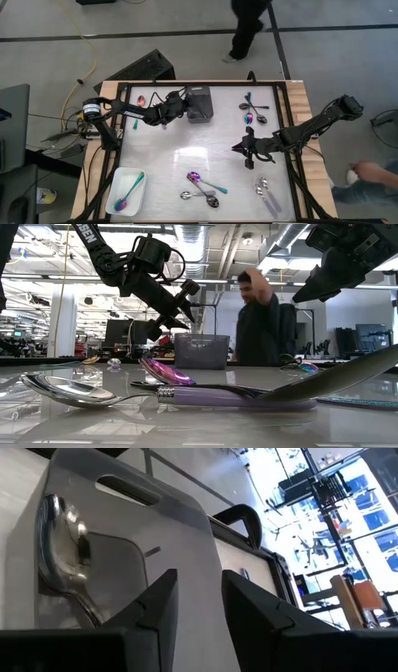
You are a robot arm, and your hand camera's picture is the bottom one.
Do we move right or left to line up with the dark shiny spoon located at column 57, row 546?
left

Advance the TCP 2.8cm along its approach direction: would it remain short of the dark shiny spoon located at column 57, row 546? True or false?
true

